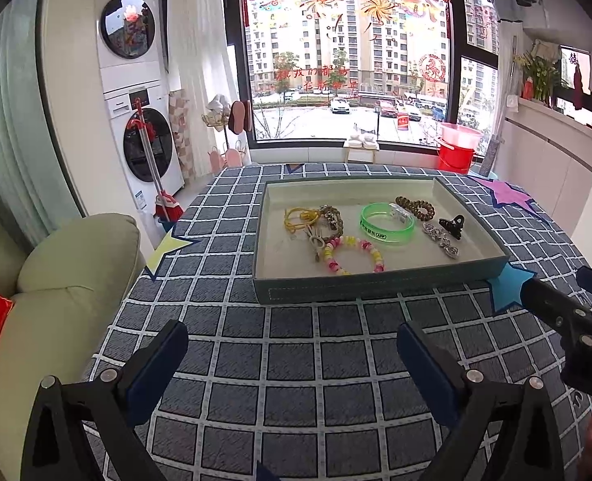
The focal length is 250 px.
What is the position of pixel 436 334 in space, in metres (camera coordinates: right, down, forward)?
(0.127, 0.083, 0.189)

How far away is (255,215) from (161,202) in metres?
1.098

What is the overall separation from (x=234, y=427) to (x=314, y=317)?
0.117 metres

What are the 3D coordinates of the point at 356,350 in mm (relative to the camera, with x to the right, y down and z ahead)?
(50, 89, 186)

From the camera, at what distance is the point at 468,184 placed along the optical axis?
1.439ft

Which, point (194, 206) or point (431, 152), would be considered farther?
point (431, 152)

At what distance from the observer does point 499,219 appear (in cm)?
32.6

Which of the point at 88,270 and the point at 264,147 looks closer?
the point at 88,270

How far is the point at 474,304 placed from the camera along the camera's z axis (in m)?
0.208

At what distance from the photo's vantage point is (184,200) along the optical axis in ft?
5.425

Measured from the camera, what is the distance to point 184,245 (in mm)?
315

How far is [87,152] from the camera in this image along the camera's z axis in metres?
0.634

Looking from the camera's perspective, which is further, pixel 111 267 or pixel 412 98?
pixel 412 98

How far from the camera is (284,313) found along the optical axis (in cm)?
22.2

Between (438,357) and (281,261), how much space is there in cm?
21.6

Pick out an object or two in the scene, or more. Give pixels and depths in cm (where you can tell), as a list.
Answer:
- brown coil hair tie [415, 206]
- green bangle [386, 224]
- grey-green tray [370, 287]: 21.9 cm
- pink-and-yellow bead bracelet [356, 255]
- sofa [44, 297]
- silver heart chain [441, 241]

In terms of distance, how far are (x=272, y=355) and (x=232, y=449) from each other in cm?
8.5

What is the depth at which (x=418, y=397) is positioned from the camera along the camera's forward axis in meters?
0.145
